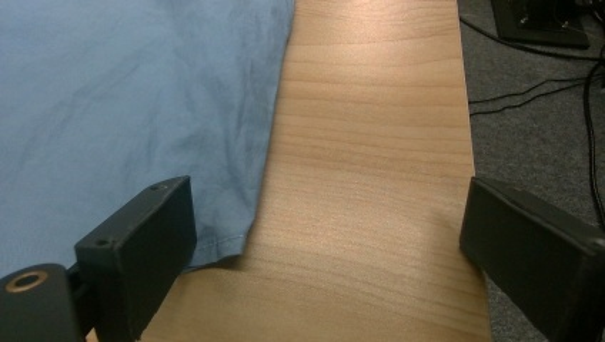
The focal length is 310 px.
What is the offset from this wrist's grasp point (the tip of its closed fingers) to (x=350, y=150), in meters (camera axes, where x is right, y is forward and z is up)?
(0.009, 0.004, 0.014)

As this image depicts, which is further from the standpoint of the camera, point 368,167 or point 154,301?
point 368,167

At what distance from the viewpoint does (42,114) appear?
0.410 ft

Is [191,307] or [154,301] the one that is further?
[191,307]

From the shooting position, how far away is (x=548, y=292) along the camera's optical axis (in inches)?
2.42

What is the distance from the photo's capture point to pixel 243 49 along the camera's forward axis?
13.4cm

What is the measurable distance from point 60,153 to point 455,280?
0.476 ft

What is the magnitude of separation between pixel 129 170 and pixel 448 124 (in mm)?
122

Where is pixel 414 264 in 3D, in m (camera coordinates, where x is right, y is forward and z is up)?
(0.035, 0.097, -0.029)

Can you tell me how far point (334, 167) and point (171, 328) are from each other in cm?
7.2

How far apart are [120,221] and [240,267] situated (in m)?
0.043

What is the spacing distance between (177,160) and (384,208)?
7.6cm

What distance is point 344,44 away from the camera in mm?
142

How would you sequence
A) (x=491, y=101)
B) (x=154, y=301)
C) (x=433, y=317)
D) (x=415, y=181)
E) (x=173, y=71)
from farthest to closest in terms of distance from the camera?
(x=491, y=101)
(x=173, y=71)
(x=415, y=181)
(x=433, y=317)
(x=154, y=301)

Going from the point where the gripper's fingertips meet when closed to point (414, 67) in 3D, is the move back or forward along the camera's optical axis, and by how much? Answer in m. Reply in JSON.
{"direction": "forward", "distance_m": 0.023}

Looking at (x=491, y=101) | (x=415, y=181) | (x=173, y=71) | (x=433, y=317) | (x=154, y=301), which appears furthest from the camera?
(x=491, y=101)

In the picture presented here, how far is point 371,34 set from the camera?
0.145 metres

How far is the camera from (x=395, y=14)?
0.499 ft

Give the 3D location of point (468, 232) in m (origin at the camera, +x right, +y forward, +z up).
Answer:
(0.046, 0.086, -0.017)

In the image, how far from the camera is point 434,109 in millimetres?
125

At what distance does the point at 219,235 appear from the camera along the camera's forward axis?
101 millimetres

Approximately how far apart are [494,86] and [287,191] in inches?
43.97

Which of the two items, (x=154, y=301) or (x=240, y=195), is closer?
(x=154, y=301)

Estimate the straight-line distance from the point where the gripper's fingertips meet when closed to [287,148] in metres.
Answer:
0.021

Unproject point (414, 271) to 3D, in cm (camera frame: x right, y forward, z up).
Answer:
(3.5, 9.6, -3.1)

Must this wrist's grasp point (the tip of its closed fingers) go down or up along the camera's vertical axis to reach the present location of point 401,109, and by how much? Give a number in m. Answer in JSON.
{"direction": "up", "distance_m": 0.031}

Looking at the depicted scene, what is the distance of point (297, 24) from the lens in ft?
0.489
